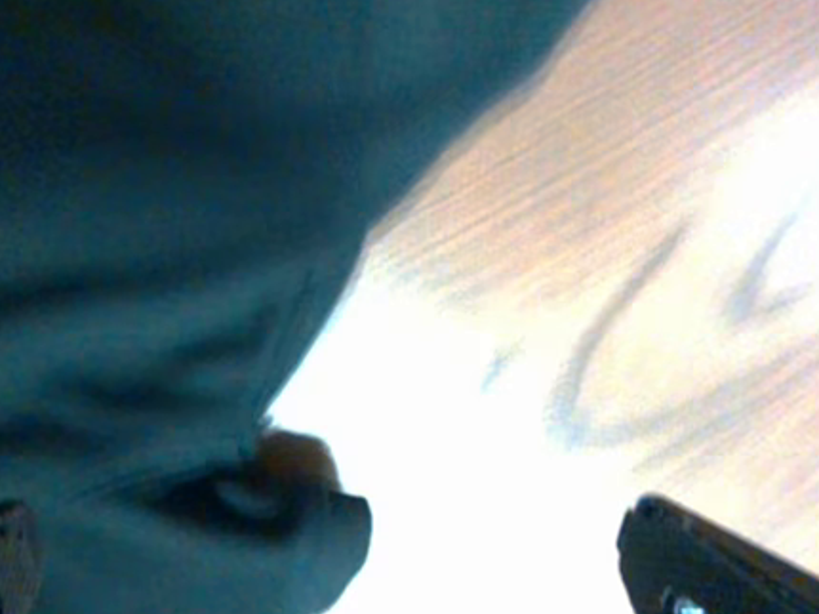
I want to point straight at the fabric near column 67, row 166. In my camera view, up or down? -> up
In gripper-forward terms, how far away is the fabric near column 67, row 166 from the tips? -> 4.3 in
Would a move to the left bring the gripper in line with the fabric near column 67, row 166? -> yes
